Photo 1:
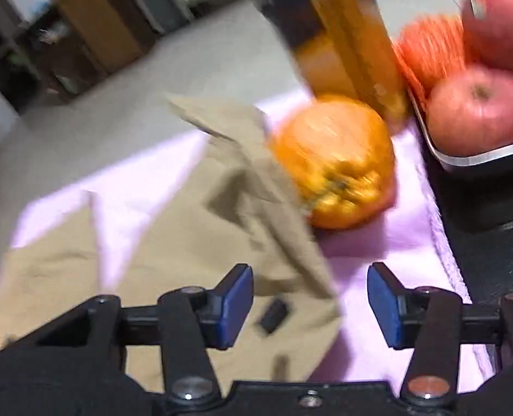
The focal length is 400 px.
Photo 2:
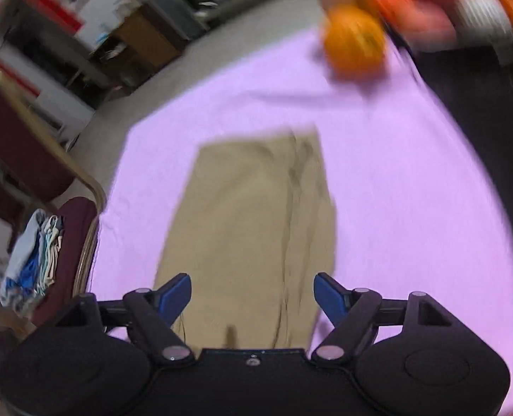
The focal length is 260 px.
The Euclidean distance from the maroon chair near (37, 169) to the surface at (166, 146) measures 39.6 cm.
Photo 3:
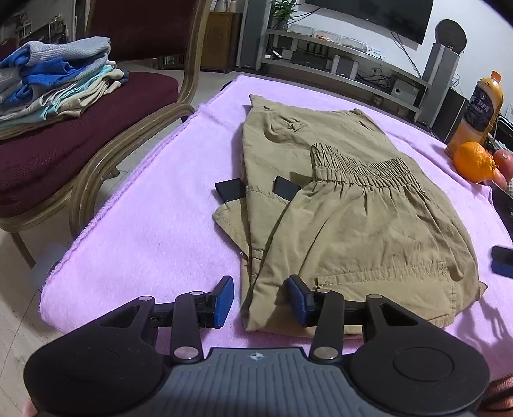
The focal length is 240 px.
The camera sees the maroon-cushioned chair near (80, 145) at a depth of 19.4 cm.
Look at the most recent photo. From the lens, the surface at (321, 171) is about 21.6 cm away.
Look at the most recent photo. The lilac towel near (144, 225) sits 18.6 cm from the camera.
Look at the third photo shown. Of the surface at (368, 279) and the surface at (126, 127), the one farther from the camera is the surface at (126, 127).
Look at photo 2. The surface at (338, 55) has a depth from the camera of 26.7 cm.
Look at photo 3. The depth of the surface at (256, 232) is 18.0 cm.
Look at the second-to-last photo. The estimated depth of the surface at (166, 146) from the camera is 47.1 cm.
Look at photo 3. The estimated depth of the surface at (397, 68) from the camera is 156.2 cm.
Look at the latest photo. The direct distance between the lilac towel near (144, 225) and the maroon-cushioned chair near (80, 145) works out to 12.9 cm.
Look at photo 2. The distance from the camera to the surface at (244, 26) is 160.8 cm.
